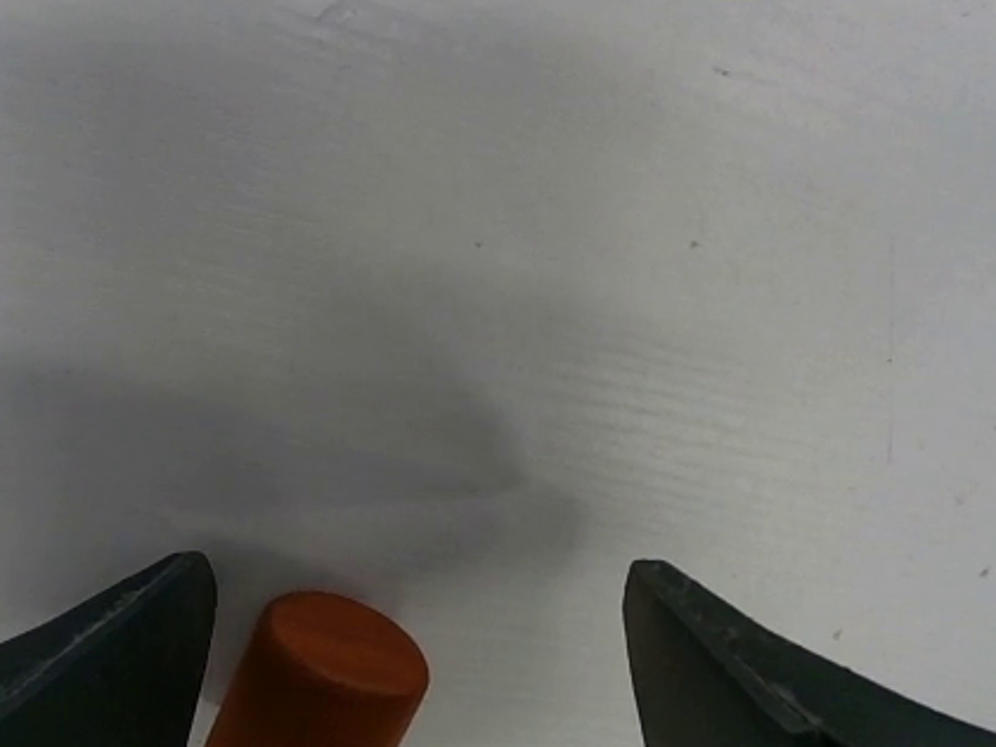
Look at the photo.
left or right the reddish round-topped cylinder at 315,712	left
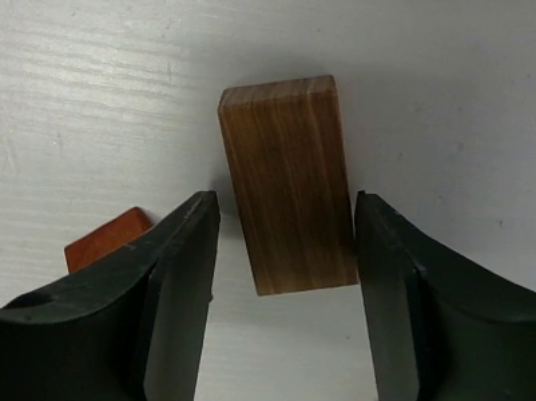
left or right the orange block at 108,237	left
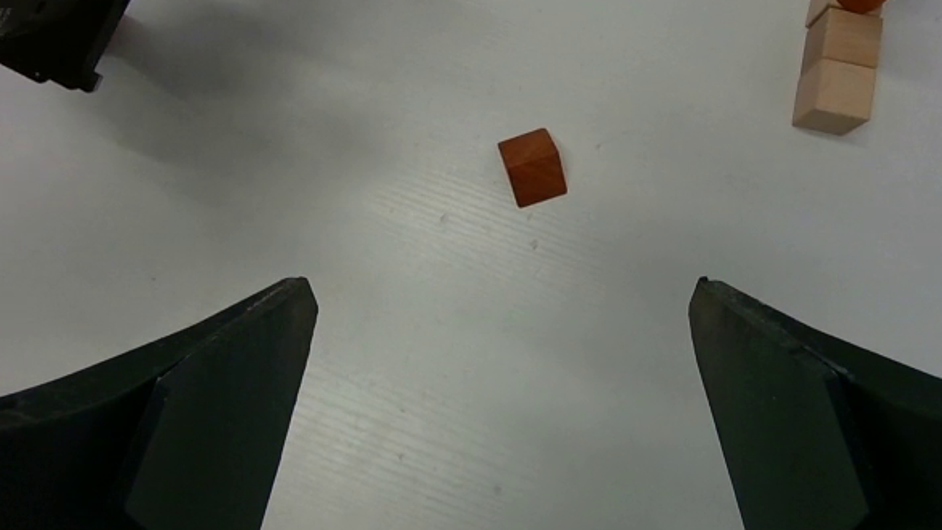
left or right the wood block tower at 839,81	right
